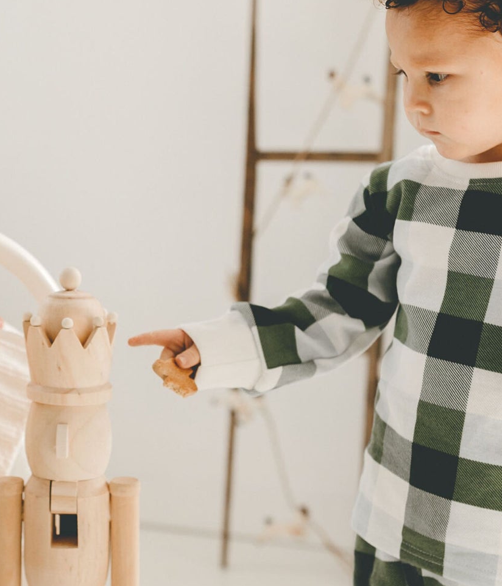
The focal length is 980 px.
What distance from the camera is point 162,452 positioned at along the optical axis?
2.22m

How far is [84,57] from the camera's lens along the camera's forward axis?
2196 mm

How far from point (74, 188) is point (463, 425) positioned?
5.11 ft

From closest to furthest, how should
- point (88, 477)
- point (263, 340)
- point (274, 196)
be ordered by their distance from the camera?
point (88, 477)
point (263, 340)
point (274, 196)

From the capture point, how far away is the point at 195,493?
7.22 ft

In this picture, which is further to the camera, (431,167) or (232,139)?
(232,139)

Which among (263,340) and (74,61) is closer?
(263,340)

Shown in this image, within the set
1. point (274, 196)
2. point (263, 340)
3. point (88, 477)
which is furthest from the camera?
point (274, 196)

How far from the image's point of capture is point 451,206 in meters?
0.87

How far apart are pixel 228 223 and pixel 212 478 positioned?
0.57 meters

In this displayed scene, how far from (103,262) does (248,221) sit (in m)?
0.43

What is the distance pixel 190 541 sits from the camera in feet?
7.11

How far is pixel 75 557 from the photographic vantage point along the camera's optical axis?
0.74 m

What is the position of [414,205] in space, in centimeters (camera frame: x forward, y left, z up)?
(90, -15, 8)

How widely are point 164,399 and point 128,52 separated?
773mm

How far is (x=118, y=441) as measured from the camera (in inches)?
89.3

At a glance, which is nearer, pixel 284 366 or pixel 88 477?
pixel 88 477

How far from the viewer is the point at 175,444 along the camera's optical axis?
221 cm

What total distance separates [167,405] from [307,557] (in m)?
0.45

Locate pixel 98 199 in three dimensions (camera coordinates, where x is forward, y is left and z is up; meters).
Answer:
(2.22, 0.34, 0.21)

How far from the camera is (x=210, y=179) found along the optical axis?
212 cm

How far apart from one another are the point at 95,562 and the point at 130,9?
162cm

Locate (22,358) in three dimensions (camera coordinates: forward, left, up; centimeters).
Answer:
(111, 26, -7)
